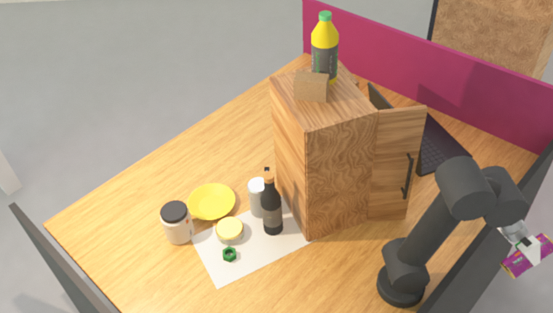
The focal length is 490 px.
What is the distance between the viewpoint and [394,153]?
4.175ft

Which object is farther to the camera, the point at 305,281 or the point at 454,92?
the point at 454,92

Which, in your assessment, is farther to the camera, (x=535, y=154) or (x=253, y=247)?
(x=535, y=154)

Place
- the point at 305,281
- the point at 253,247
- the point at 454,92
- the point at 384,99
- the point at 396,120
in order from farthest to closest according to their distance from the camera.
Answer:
the point at 454,92
the point at 384,99
the point at 253,247
the point at 305,281
the point at 396,120

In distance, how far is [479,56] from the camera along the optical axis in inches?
101.34

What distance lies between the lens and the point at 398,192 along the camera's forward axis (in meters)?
1.382

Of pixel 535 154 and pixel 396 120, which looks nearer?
pixel 396 120

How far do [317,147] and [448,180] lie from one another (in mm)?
311

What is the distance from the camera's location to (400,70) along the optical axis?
1.852 meters

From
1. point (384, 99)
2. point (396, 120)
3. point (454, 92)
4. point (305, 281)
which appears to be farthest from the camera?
point (454, 92)

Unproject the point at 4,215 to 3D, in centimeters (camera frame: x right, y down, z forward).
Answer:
(-135.2, 29.1, 239.9)

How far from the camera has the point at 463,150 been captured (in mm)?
1660

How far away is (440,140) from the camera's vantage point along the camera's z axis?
1.702m

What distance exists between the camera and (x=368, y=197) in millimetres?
1397

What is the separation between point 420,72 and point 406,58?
0.074 metres

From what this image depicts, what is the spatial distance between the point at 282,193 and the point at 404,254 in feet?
1.598

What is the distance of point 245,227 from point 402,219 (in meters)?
0.474

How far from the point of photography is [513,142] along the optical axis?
1.681 meters

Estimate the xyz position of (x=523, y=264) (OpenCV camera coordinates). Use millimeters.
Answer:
(627, 274, 1246)

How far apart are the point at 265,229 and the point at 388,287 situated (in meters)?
0.391

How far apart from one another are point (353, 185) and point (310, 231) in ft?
0.624

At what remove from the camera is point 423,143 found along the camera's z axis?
66.73 inches

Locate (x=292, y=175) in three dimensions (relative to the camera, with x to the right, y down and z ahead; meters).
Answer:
(0.046, 0.054, 1.362)
